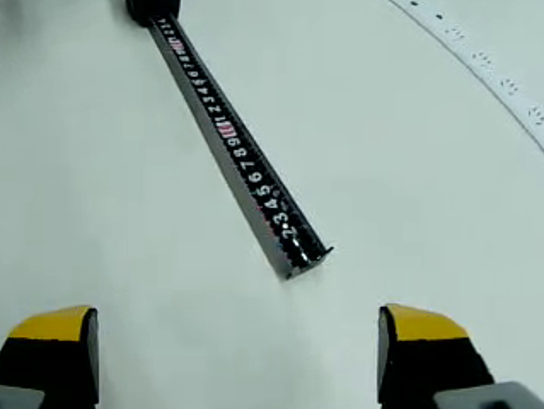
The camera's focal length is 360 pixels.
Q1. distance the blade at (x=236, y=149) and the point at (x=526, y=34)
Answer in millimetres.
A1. about 443 mm

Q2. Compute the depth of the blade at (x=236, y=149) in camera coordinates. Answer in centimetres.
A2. about 21.9 cm

